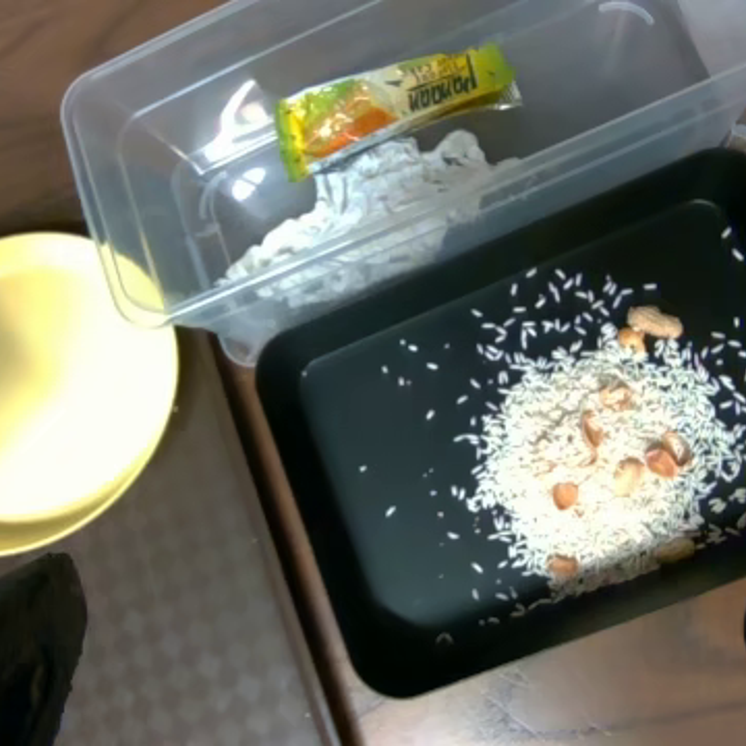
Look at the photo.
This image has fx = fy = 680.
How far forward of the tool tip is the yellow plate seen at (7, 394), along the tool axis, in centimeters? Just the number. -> 29.1
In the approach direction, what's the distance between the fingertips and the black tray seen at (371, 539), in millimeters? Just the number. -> 217
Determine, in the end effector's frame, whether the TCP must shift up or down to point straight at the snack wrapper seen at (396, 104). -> up
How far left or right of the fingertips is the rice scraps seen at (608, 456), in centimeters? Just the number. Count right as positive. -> 10.2
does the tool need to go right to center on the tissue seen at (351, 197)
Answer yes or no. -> no
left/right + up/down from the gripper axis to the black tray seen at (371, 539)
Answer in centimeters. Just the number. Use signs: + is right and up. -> [-2.0, -16.0]
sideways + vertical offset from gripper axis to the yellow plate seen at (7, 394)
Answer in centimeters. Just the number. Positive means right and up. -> [-24.5, -11.2]
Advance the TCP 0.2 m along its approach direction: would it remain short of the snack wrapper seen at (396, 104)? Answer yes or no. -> yes
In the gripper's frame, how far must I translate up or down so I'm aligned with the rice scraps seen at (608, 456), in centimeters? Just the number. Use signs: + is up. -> -11.2
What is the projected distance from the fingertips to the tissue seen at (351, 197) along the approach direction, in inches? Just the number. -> 12.0
